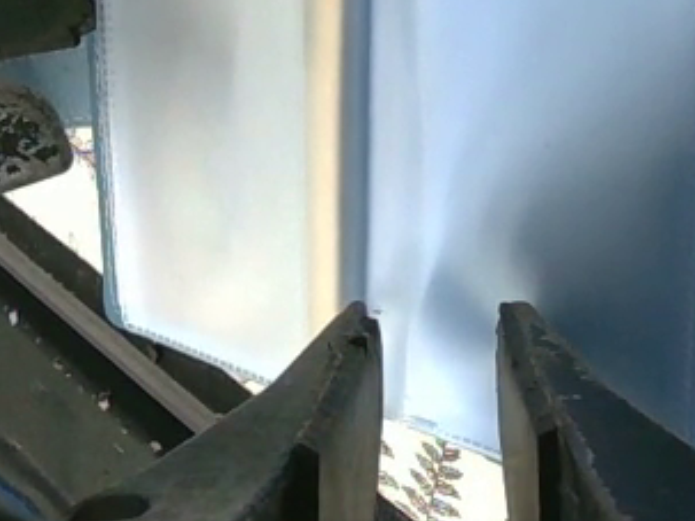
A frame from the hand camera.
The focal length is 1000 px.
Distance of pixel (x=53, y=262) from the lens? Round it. Around 28 cm
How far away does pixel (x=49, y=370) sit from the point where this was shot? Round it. Around 29 cm
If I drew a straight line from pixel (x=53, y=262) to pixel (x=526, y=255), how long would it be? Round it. Around 17 cm
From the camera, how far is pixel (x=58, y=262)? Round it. Around 28 cm
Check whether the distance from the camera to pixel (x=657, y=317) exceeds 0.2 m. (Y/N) N
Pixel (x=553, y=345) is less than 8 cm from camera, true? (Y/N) N
